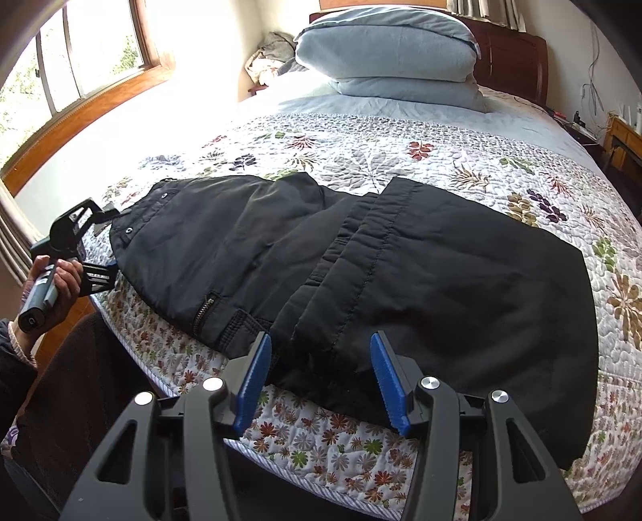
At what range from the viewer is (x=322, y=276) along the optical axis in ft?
0.628

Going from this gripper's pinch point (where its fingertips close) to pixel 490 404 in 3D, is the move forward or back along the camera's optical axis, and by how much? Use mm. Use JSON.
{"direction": "back", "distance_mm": 70}

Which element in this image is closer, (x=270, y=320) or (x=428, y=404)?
(x=428, y=404)

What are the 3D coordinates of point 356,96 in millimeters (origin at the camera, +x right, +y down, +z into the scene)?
(150, -746, 836)

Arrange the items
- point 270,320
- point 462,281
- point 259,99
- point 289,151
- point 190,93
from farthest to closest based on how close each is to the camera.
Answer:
1. point 190,93
2. point 259,99
3. point 289,151
4. point 270,320
5. point 462,281

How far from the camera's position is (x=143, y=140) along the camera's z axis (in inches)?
42.14

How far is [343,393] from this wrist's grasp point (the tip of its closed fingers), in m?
0.053

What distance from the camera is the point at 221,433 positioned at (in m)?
0.060

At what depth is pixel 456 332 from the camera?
5.48 inches

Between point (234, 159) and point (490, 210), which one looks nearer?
point (490, 210)

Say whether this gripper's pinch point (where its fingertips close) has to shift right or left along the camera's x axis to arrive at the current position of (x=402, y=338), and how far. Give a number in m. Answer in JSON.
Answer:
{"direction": "right", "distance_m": 0.050}

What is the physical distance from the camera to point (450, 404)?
6.1 cm

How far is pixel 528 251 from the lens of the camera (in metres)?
0.164

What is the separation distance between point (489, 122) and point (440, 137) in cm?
31.8

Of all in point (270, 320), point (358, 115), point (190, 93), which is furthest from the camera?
point (190, 93)

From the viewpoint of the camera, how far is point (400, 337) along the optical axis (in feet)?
0.475

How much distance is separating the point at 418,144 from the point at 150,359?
63.5 centimetres

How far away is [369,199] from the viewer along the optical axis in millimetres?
246

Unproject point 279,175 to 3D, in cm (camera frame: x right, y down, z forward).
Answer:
(-7.8, -18.4, 43.1)

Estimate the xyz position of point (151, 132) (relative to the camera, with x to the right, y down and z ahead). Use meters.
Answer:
(-1.070, -0.894, 1.094)

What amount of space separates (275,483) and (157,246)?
312 millimetres

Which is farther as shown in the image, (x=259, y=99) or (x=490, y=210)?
(x=259, y=99)

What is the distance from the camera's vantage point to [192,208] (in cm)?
30.4

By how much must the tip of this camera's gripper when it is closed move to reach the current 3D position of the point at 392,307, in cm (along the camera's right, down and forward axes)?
(4.6, -1.4, 2.7)

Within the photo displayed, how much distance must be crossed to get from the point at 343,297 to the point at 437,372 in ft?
0.260

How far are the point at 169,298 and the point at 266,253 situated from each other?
124 millimetres

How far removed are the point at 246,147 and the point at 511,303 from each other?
648mm
